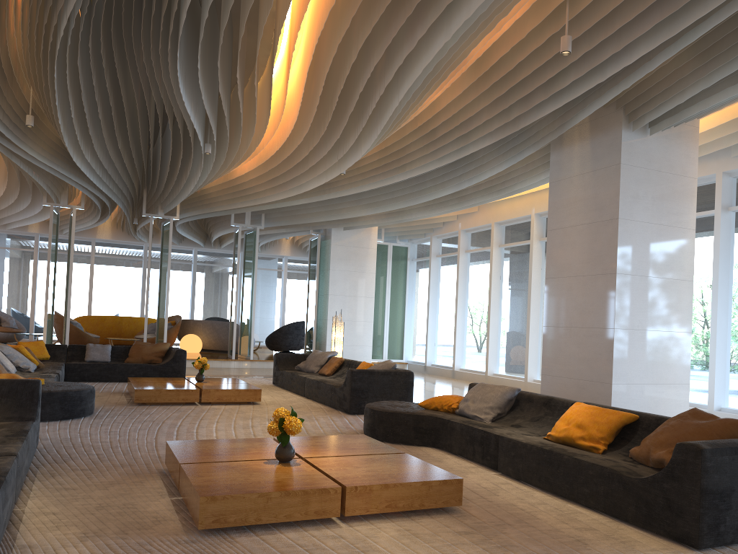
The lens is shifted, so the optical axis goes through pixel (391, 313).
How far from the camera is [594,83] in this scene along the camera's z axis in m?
5.99

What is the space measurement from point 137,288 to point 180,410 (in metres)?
14.7

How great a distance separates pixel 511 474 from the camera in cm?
497

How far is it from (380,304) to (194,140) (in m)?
6.92

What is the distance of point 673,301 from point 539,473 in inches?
156

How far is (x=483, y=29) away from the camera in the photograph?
5.53 meters

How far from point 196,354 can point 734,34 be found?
14.1m

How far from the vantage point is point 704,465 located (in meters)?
3.46

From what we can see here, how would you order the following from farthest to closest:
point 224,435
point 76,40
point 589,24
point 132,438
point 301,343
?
1. point 301,343
2. point 76,40
3. point 224,435
4. point 132,438
5. point 589,24

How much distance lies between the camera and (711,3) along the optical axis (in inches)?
178

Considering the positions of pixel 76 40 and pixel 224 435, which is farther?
pixel 76 40

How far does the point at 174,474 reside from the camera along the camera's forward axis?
14.0ft

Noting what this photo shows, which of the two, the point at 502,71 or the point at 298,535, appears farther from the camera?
the point at 502,71

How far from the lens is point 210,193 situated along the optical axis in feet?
45.4

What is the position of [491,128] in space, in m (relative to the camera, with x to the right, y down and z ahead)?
(1.22, -2.25, 7.78)

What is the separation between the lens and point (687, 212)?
25.3ft

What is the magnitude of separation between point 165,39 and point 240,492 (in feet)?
17.4

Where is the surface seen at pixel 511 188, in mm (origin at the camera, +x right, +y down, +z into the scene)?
(2011, -2094, 10691)

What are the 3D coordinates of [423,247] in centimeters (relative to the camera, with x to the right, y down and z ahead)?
(87, -178, 1717)

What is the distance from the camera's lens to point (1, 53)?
6.76m

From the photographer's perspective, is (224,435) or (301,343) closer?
(224,435)

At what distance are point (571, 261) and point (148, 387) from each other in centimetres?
559

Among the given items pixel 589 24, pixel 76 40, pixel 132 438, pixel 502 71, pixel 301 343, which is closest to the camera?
pixel 589 24
